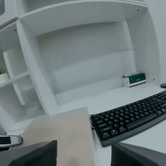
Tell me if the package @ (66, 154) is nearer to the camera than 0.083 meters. No.
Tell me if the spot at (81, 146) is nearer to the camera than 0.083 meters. No.
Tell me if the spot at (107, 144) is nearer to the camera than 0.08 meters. No.
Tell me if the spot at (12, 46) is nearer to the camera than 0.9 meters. Yes.
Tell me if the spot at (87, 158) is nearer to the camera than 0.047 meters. No.
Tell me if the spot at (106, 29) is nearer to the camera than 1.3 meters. Yes.
